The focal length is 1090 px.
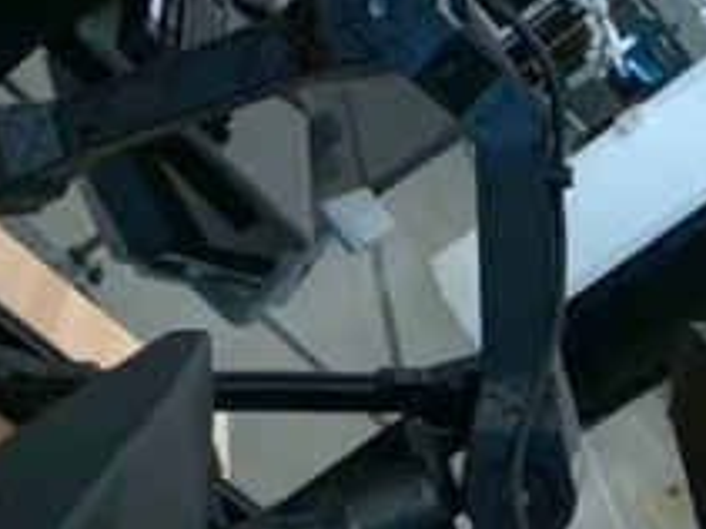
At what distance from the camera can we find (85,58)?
3.638ft

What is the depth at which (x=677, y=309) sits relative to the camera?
710 mm

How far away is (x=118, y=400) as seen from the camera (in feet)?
0.288

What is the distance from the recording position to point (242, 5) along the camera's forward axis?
154.7 centimetres

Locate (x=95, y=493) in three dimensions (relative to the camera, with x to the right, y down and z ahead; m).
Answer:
(-0.017, 0.015, 0.072)

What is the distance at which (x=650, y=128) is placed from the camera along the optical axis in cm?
364.3

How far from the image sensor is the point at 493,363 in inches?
21.55

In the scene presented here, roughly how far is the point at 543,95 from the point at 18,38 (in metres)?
0.705

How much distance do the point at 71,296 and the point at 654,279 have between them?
444mm

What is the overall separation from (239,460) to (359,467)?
0.361 m

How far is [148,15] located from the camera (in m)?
1.111

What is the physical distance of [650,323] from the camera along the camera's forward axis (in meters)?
0.713

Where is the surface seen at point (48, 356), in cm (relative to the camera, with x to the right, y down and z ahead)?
(-20.6, 6.1, 74.0)

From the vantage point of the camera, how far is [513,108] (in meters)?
0.527

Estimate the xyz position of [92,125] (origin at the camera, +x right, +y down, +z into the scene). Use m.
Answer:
(-0.145, -0.078, 0.596)
